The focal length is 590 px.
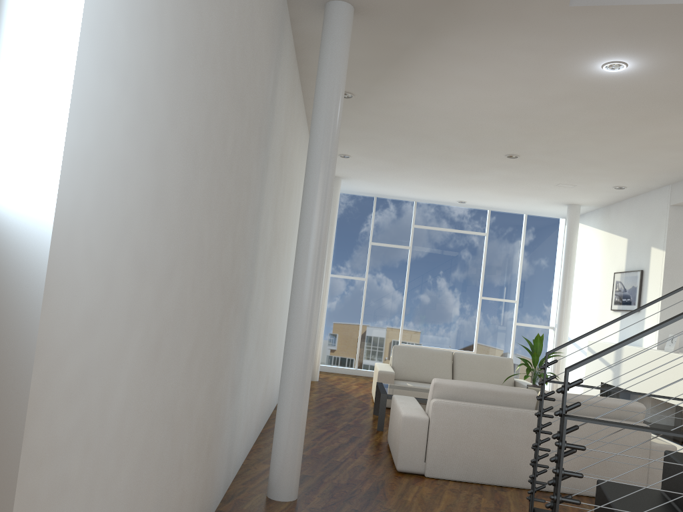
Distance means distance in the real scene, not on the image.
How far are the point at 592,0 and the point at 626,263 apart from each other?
166 inches

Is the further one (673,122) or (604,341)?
(604,341)

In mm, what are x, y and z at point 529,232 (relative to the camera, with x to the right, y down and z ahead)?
(2546, -531, 8019)

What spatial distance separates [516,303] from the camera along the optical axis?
794 cm

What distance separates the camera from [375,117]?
4597 mm

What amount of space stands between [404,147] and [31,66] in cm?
467

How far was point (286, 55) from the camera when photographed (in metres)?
3.15

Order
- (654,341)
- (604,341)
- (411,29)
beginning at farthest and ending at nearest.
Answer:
(604,341)
(654,341)
(411,29)

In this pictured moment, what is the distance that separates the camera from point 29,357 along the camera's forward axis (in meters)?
0.84

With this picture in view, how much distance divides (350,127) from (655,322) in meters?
3.39

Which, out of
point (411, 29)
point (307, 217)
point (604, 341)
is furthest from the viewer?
point (604, 341)

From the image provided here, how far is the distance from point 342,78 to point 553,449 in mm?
2377

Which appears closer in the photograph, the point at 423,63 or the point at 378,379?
the point at 423,63

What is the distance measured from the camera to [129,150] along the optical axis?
110cm

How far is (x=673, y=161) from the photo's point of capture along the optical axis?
4.85 m

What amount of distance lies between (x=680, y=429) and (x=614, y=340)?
1.89 metres

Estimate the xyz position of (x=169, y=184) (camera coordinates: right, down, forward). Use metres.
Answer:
(-0.40, -0.20, 1.37)

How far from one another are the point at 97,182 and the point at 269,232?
233 centimetres

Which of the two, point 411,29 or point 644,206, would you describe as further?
point 644,206

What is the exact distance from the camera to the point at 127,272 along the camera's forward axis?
1.16 m

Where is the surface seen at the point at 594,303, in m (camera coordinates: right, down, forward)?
(2.96, 0.37, 6.91)

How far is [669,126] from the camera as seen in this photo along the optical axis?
13.3 feet

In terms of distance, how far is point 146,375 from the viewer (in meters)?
1.36
